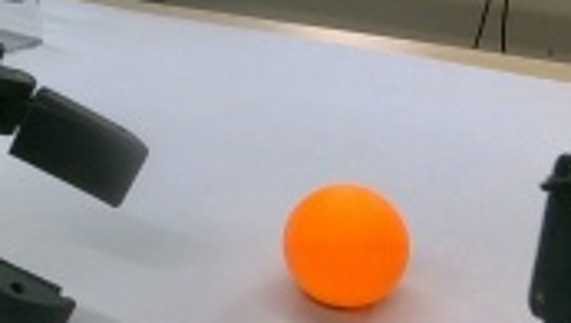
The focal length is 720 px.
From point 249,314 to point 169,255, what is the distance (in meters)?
0.045

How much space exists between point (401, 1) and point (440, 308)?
58.76 inches

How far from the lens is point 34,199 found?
0.301 meters

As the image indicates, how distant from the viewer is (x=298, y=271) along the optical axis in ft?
0.781

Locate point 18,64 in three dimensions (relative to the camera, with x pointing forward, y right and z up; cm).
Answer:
(46.6, -18.2, 6.7)

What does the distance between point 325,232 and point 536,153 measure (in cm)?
16.6

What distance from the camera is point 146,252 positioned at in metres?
0.271

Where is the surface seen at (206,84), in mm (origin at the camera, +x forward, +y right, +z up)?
(435, -49, 47)

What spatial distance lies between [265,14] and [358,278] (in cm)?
168.0

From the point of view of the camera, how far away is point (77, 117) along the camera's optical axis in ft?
0.703

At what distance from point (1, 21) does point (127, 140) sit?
310mm

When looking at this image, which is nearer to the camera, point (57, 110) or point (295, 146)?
point (57, 110)

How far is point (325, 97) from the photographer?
419 millimetres

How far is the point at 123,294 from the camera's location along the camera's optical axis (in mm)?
245

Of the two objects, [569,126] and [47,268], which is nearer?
[47,268]

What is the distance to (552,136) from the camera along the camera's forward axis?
1.233 feet

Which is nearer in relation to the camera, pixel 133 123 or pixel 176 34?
pixel 133 123

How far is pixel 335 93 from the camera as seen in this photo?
426 millimetres

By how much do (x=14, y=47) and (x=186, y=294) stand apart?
318 millimetres

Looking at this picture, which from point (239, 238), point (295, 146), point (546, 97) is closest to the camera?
point (239, 238)

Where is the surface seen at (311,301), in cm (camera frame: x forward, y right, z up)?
(25.0, 0.7, -4.7)

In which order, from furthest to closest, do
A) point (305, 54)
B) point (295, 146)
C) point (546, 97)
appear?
point (305, 54)
point (546, 97)
point (295, 146)

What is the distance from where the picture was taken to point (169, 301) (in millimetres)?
244
